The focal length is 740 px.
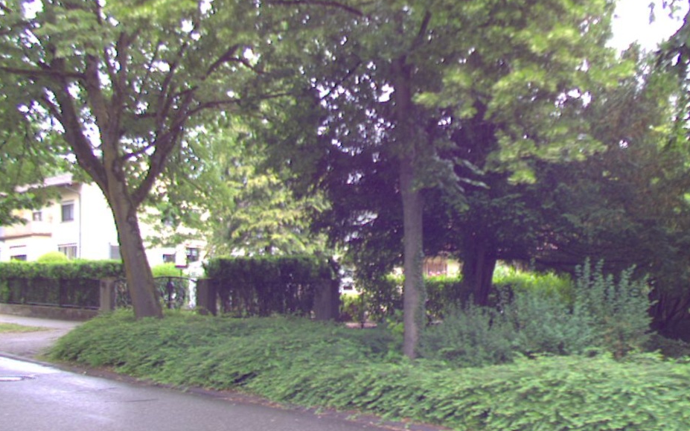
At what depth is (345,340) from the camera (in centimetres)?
1062

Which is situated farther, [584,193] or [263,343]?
[584,193]

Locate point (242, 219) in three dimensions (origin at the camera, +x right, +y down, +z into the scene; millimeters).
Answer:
(-3407, 163, 25301)

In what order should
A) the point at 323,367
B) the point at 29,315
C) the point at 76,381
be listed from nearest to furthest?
the point at 323,367
the point at 76,381
the point at 29,315

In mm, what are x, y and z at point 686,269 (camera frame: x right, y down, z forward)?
(6604, 992, 13893)

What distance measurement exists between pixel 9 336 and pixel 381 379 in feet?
48.4

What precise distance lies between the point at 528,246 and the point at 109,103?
333 inches

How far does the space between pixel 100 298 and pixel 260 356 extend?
45.5 feet

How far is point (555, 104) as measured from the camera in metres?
7.69

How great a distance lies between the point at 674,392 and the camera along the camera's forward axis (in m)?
6.66

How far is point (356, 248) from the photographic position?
1689 cm

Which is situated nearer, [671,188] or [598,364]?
[598,364]

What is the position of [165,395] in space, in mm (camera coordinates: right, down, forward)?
(-2692, 2653, 11290)

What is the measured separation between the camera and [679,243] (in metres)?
13.7

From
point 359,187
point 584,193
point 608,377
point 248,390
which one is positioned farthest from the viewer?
point 359,187

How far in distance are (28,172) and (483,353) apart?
586 inches

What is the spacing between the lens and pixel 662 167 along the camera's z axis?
13517 millimetres

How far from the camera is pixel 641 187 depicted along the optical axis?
44.1 ft

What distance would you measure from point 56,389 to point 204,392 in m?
2.14

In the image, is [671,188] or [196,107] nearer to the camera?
[671,188]

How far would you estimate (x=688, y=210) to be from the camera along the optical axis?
13.0m

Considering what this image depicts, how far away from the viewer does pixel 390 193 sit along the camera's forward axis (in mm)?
14279

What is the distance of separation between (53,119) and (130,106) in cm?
415
